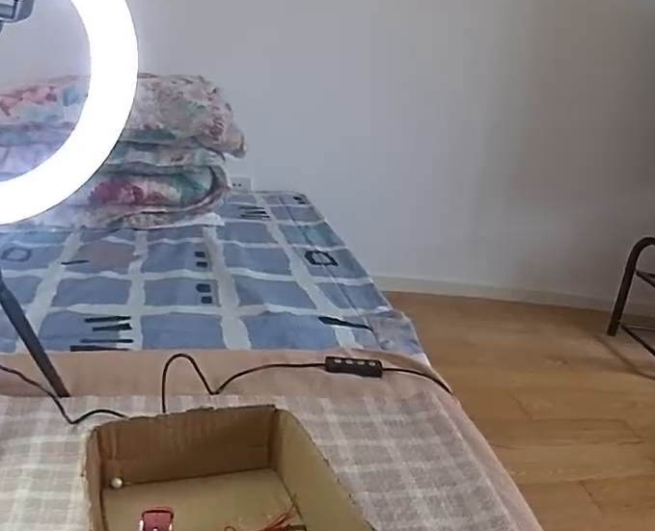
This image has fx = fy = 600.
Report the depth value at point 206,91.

1.201m

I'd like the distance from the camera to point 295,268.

1.090m

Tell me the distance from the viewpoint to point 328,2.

1.598m

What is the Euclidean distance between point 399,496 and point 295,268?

0.650m

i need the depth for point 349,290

1.009m

